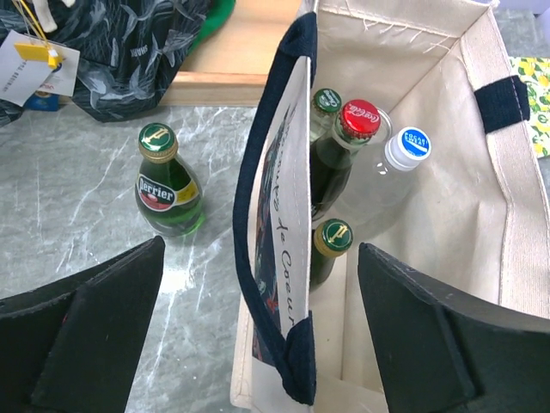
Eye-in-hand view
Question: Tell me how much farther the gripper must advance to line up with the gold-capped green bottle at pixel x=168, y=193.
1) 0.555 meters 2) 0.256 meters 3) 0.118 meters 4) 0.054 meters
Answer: 3)

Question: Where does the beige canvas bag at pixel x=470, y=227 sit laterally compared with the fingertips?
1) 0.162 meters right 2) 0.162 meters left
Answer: 1)

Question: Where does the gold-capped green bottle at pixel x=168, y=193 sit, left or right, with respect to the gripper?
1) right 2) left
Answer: 2)

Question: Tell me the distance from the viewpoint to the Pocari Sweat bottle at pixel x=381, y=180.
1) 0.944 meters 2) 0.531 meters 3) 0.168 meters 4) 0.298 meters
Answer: 4)

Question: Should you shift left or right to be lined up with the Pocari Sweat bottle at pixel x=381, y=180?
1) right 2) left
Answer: 1)

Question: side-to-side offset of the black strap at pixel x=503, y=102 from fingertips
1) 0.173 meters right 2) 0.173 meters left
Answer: 1)

